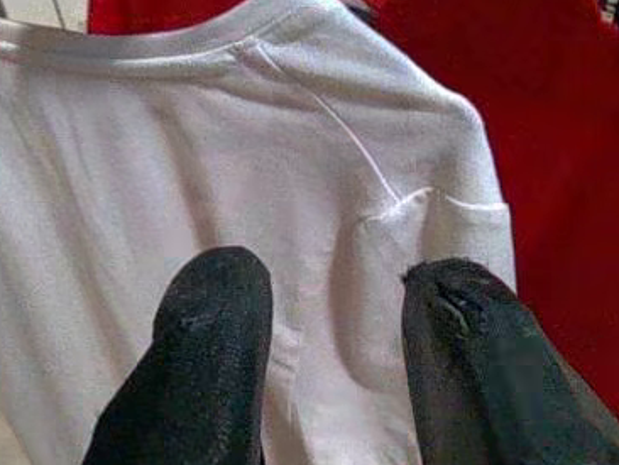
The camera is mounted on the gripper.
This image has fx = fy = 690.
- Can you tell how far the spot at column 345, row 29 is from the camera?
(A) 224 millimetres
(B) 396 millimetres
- A
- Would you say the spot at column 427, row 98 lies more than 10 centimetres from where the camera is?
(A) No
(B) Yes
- B
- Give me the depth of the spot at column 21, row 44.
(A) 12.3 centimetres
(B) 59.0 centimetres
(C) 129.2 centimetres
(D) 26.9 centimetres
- D
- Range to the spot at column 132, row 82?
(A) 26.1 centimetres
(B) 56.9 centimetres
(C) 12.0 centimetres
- A
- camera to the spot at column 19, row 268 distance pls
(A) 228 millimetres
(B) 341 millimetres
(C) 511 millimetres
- B
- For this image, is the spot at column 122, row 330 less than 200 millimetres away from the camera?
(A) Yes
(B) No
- B
